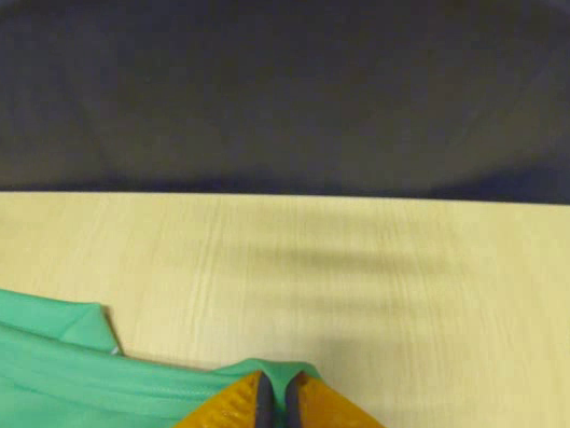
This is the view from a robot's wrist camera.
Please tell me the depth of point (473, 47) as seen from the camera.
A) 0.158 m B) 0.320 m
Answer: A) 0.158 m
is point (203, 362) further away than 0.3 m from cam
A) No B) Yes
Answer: A) No
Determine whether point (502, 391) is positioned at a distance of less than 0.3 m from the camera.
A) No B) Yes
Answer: B) Yes
